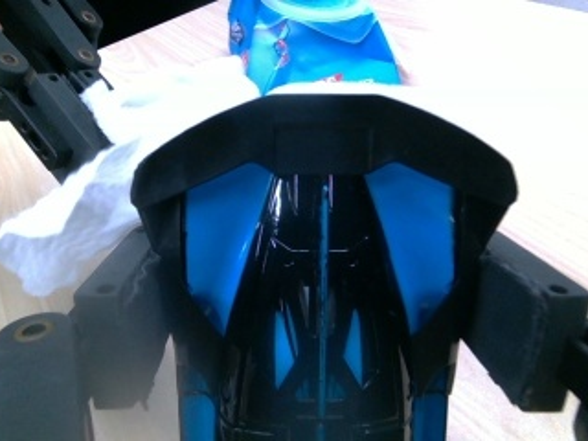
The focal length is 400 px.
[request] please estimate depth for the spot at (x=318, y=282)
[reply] ~76 millimetres
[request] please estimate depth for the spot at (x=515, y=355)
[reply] ~72 millimetres
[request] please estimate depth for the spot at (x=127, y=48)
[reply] ~469 millimetres
